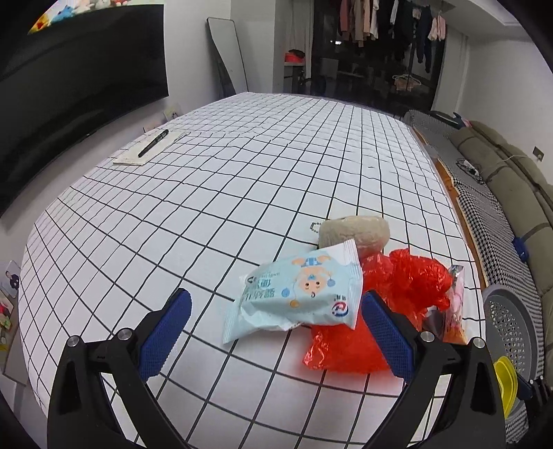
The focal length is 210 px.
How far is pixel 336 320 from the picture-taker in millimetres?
123

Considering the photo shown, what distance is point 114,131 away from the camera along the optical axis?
95.9 centimetres

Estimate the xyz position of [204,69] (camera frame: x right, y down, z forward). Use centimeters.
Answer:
(-70.3, -156.5, 152.0)

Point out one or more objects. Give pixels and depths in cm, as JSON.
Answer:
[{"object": "pen", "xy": [154, 142], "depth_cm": 43.2}, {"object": "pale blue wrapper", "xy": [297, 294], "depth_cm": 13.4}, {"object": "worktop", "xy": [214, 193], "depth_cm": 29.7}, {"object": "crumpled red plastic bag", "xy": [397, 294], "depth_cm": 13.0}]

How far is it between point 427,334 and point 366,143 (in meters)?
0.509

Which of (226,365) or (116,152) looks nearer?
(226,365)

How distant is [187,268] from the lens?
8.17 inches

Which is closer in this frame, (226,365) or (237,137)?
(226,365)

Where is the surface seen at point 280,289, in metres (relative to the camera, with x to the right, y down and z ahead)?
(0.003, 0.039, 0.140)

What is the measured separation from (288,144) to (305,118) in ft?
0.773

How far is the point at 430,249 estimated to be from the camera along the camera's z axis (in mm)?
235

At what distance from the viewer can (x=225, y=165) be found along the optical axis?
0.355 meters

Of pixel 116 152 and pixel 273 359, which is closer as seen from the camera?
pixel 273 359

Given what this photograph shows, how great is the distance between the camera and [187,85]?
1422 mm

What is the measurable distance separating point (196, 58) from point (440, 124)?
2.835 metres

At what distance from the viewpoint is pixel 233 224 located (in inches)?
10.03

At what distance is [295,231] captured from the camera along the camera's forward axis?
9.83 inches

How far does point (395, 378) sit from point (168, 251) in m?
0.268
